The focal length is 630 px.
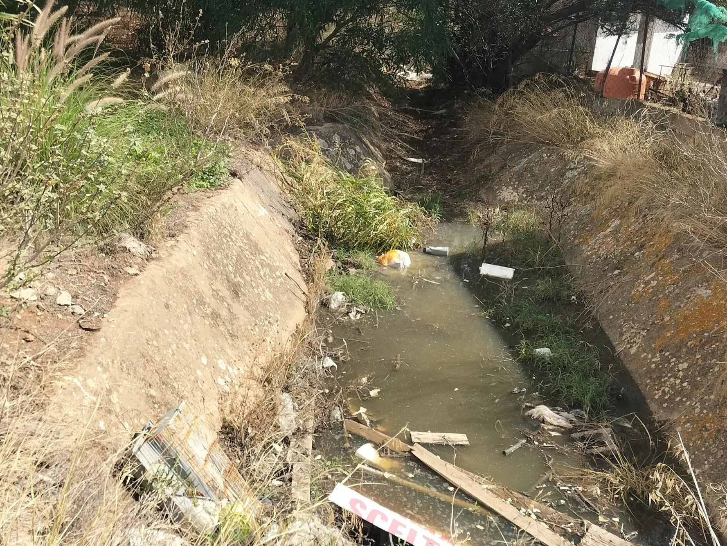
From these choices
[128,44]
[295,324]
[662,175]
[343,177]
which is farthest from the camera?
[128,44]

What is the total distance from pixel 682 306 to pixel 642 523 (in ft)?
6.26

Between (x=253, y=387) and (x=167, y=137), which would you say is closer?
(x=253, y=387)

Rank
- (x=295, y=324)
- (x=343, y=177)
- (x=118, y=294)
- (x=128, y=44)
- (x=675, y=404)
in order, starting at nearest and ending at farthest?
(x=118, y=294) < (x=675, y=404) < (x=295, y=324) < (x=343, y=177) < (x=128, y=44)

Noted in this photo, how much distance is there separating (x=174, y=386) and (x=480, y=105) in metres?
8.50

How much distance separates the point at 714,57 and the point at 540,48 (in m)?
3.92

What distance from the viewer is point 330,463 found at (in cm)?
378

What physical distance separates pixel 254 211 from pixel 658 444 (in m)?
3.80

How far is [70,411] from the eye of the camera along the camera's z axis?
9.01 ft

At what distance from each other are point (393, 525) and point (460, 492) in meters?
0.82

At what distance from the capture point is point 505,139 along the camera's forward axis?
9.10 meters

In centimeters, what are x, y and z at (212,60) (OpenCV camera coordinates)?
(-170, -239, 706)

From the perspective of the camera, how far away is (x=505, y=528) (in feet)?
11.6

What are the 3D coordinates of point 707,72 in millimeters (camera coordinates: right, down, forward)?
(4637, -2697, 8462)

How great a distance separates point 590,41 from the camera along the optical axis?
11305 mm

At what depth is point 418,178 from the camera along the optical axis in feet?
30.0

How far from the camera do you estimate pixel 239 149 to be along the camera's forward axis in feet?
21.5

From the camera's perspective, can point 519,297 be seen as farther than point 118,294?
Yes

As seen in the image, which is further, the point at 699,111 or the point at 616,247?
the point at 699,111

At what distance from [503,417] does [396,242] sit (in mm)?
2920

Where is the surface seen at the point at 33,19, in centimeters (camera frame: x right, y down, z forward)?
(-386, -296, 732)

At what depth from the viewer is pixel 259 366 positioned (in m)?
4.18

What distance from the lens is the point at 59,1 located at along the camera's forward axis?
27.0ft
